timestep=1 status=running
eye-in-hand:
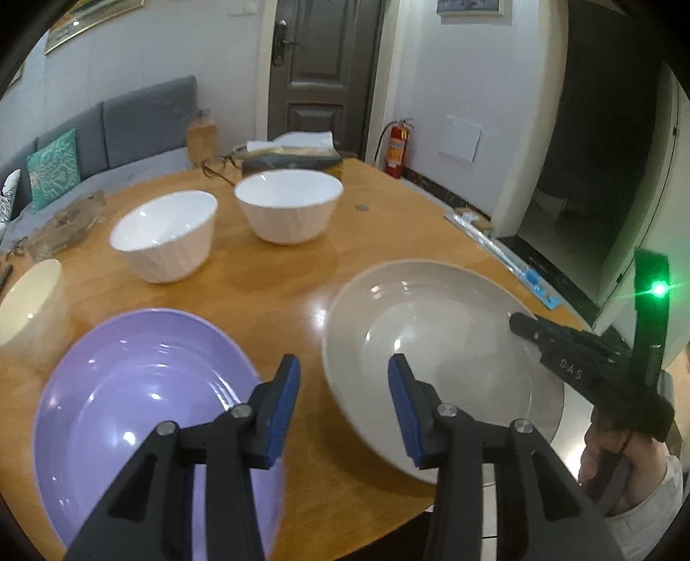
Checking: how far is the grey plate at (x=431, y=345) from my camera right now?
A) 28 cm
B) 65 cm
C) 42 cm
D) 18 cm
D) 18 cm

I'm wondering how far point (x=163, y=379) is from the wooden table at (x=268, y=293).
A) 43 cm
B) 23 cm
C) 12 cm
C) 12 cm

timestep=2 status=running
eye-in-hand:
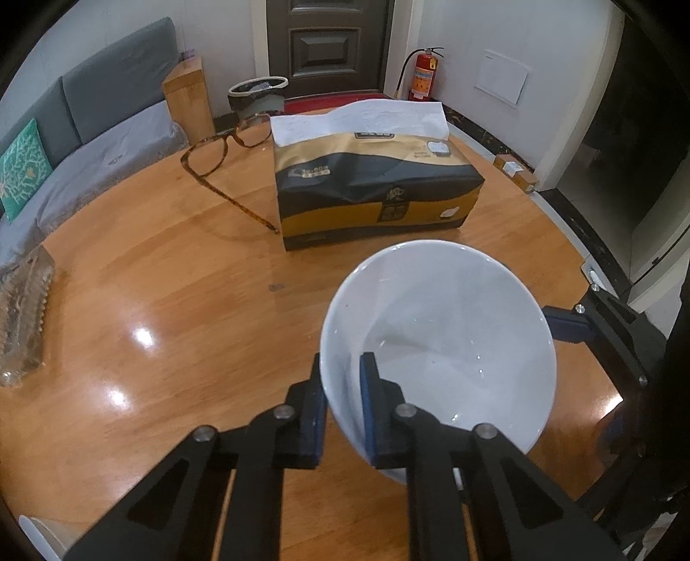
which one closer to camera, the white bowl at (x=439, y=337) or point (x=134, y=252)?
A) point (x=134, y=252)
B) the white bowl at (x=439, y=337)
B) the white bowl at (x=439, y=337)

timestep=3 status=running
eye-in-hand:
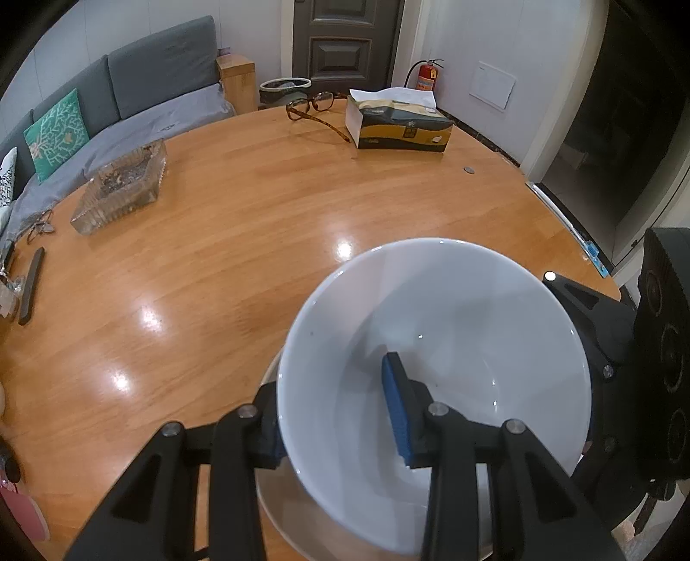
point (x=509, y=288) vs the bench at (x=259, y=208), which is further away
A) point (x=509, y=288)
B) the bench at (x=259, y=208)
B) the bench at (x=259, y=208)

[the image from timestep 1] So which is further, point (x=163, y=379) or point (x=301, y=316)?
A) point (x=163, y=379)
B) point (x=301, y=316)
B) point (x=301, y=316)

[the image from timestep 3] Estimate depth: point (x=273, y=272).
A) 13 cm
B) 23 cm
B) 23 cm

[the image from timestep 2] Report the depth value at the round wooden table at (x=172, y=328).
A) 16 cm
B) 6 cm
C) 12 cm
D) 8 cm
A) 16 cm

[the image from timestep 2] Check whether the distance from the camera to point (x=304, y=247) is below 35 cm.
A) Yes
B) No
A) Yes

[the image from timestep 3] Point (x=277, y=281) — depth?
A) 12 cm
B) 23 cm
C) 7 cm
B) 23 cm

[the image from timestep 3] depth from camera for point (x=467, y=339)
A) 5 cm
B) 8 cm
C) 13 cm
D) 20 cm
C) 13 cm

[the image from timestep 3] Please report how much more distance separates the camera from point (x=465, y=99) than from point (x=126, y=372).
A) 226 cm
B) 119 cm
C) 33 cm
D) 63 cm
B) 119 cm

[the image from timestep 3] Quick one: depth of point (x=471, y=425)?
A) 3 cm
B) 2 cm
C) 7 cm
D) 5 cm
C) 7 cm

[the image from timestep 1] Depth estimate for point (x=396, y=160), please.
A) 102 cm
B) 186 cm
B) 186 cm

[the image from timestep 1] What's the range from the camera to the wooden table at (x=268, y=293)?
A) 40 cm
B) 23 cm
B) 23 cm

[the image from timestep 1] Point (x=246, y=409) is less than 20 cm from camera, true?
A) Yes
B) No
A) Yes

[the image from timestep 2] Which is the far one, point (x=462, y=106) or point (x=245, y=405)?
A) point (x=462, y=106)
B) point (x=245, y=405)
A) point (x=462, y=106)

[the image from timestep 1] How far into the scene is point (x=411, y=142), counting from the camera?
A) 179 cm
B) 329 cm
A) 179 cm

